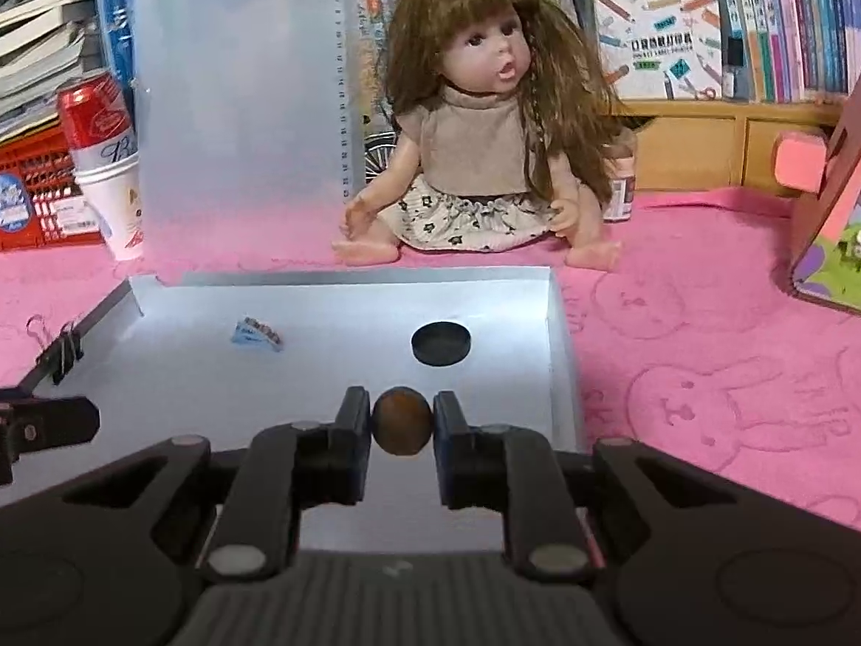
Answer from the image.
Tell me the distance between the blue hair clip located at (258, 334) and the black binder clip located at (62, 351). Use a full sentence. Measured in 3D, the distance from the blue hair clip located at (258, 334) to the black binder clip located at (62, 351) is 130 mm.
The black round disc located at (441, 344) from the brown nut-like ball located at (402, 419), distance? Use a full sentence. The brown nut-like ball lies at a distance from the black round disc of about 180 mm.
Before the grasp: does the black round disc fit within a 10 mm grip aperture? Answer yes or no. no
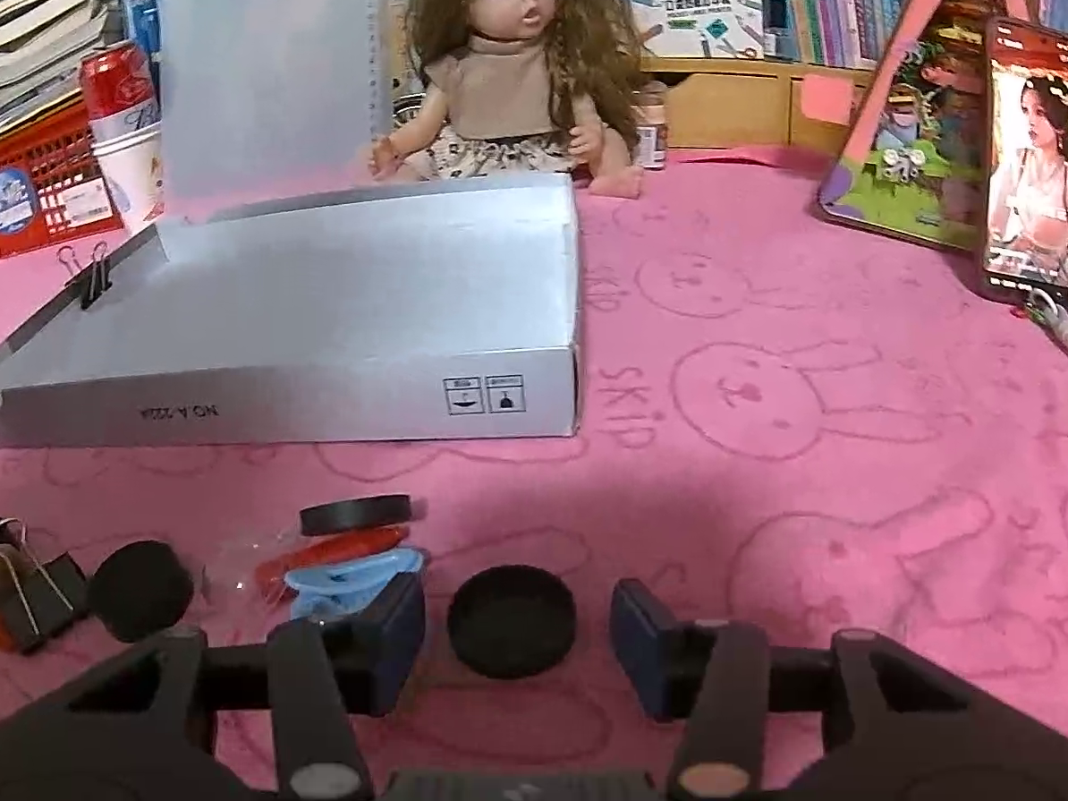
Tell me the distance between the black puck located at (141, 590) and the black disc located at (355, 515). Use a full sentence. Measured in 3D, the distance from the black puck to the black disc is 72 mm.
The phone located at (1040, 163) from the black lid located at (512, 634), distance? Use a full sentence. The black lid lies at a distance from the phone of about 369 mm.
